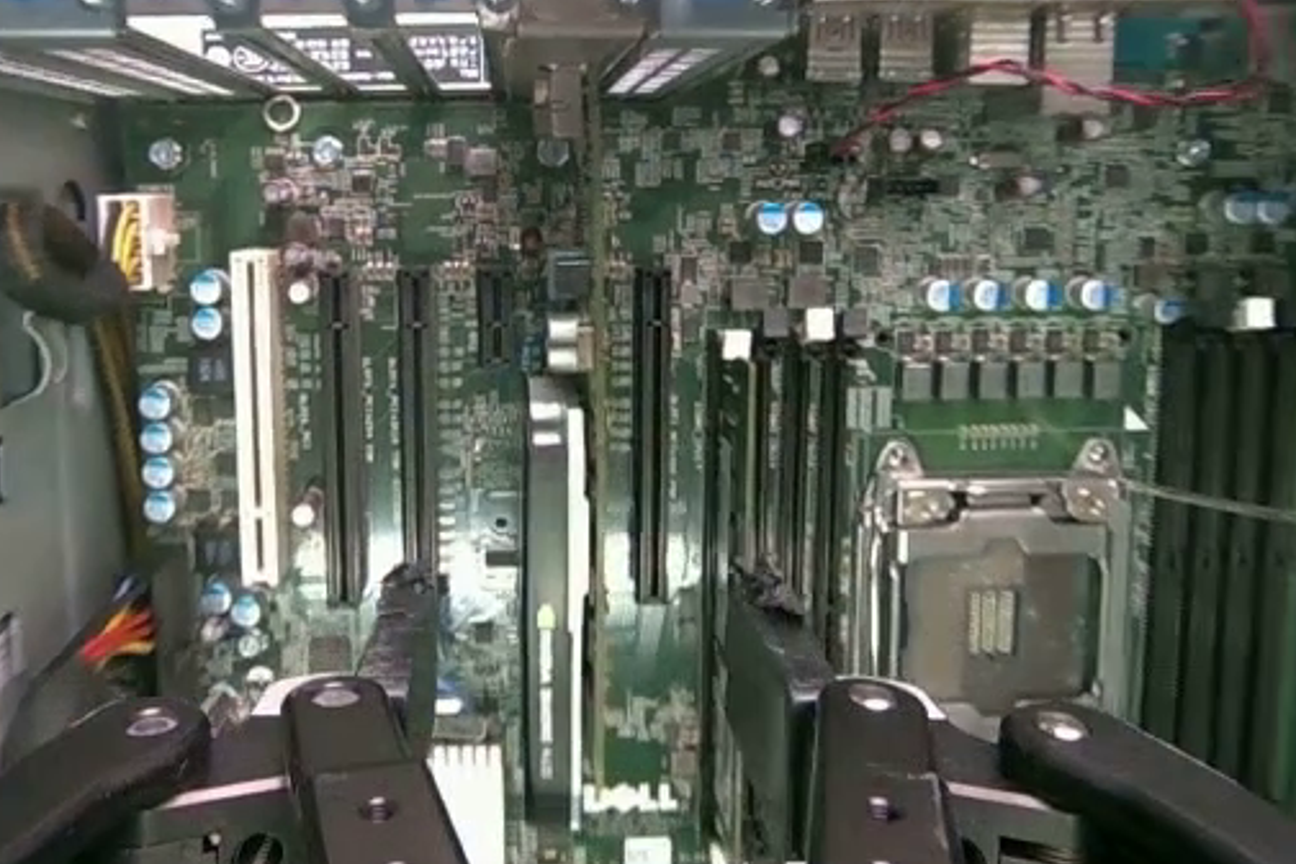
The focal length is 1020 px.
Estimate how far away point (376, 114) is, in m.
0.262
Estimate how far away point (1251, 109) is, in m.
0.267
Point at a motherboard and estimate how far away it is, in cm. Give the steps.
Pixel: (677, 348)
Edges: (148, 490), (1164, 418)
Apparent size = sqrt((1164 - 148)**2 + (490 - 418)**2) = 1019 px
Real size ~ 27.4 cm
Distance = focal length * real size / apparent size = 1020 * 27.4 / 1019 = 27.4 cm
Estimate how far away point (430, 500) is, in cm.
27.1
